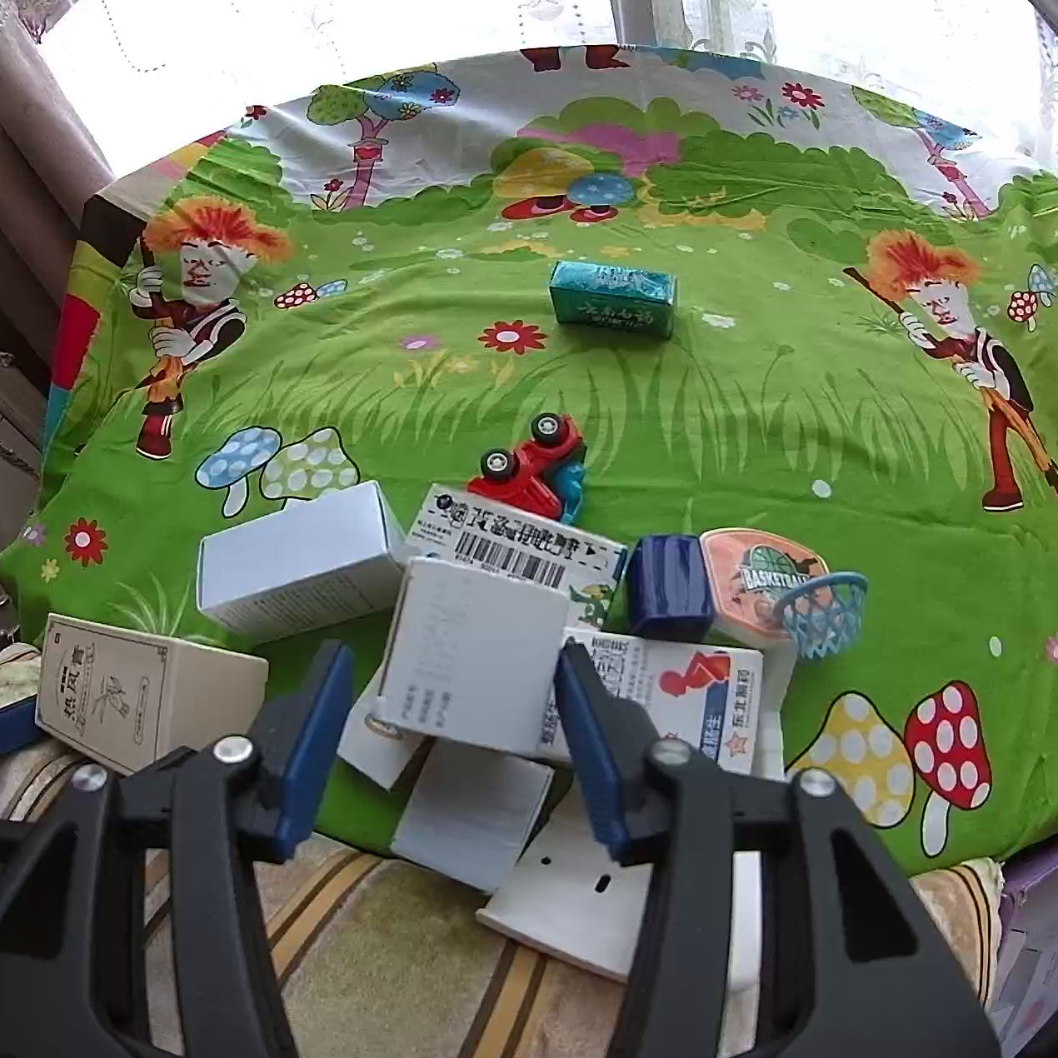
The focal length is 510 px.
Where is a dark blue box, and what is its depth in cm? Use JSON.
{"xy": [666, 569], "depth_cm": 14.4}
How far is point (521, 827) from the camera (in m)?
0.120
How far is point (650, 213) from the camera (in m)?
0.339
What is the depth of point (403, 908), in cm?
12.3
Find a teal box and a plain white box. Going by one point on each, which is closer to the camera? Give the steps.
Teal box: at (630, 298), depth ≈ 24.6 cm
Plain white box: at (320, 561), depth ≈ 18.3 cm
Depths: 18.3 < 24.6
Closer: plain white box
